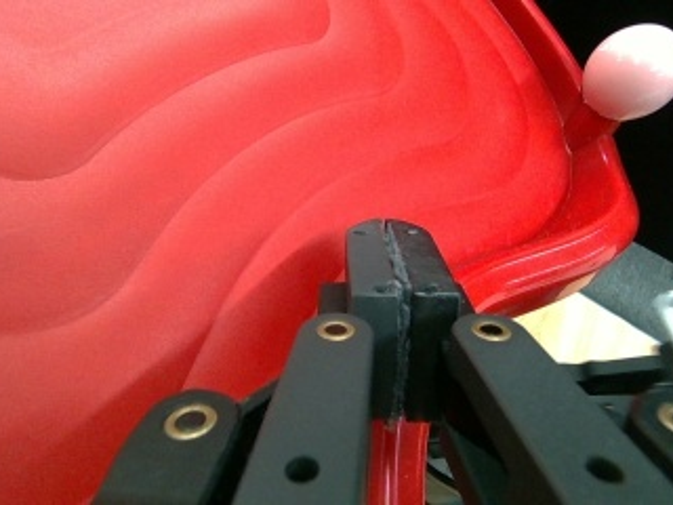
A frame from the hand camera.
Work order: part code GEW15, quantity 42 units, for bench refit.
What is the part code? The part code is GEW15.
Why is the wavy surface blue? The wavy surface isn't blue; it is red.
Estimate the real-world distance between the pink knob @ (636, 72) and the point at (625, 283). The pink knob @ (636, 72) and the point at (625, 283) sit about 58 in from each other.
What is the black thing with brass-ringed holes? A robot gripper
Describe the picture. A closed black gripper is held over a glossy red surface with wavy contours, with a pale pink ball-shaped object at the upper right.
